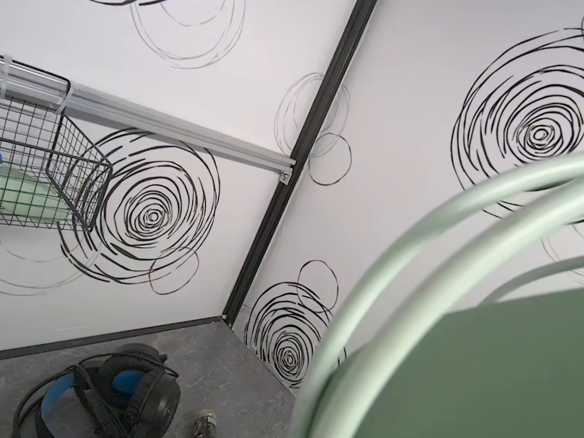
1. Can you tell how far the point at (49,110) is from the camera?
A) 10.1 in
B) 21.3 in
B
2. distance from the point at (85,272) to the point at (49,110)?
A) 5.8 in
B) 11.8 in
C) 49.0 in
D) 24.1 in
B
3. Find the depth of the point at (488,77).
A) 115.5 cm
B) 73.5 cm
B
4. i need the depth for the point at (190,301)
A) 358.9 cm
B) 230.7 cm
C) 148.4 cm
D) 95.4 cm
D
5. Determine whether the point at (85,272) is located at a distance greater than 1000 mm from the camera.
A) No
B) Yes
A
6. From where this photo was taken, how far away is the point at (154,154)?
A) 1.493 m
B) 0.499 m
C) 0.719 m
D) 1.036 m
C
